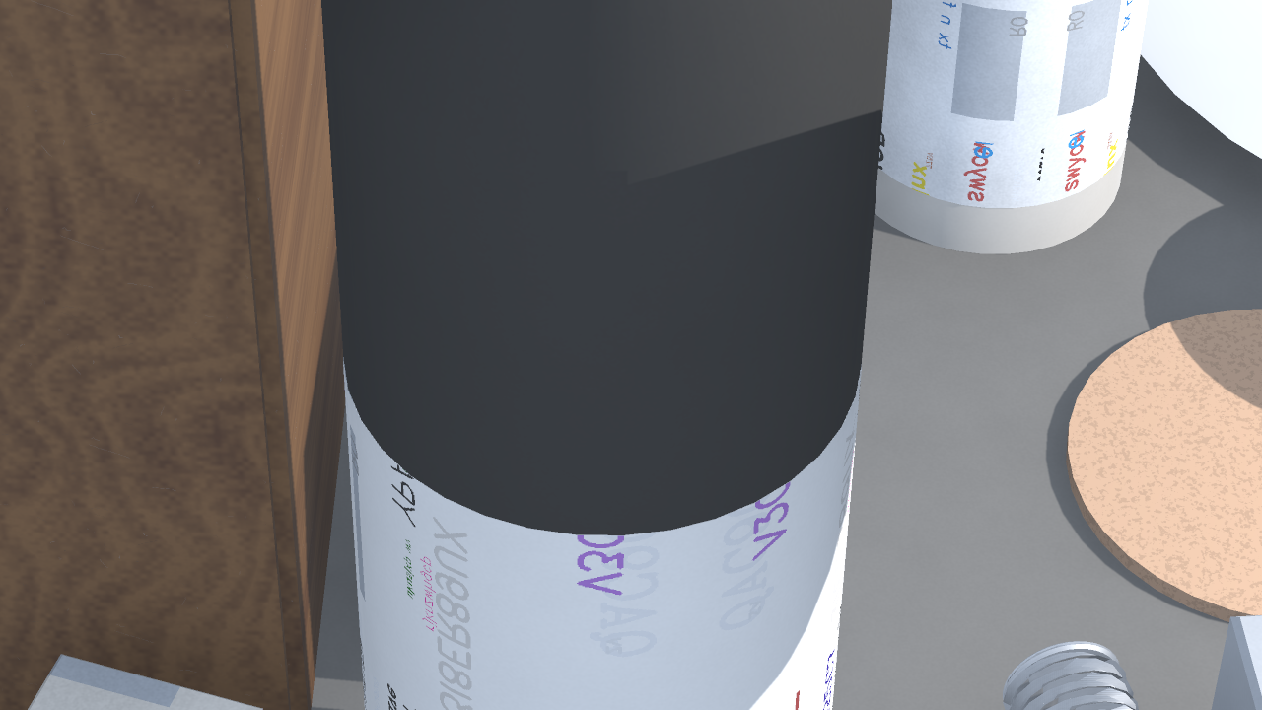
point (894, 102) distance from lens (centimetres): 80.5
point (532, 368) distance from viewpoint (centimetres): 51.8
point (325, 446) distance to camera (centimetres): 73.7
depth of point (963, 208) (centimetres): 81.4
